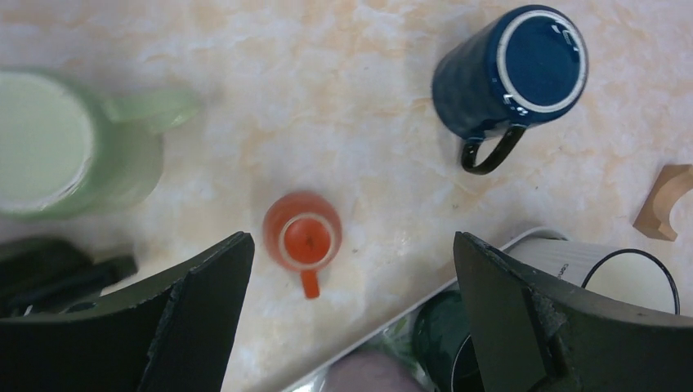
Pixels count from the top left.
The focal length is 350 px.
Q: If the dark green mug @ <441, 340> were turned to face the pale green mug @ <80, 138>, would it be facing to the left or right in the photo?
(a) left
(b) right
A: a
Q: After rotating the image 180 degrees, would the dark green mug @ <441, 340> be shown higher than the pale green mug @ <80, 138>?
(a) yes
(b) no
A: a
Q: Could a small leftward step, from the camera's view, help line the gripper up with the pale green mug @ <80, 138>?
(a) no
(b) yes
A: b
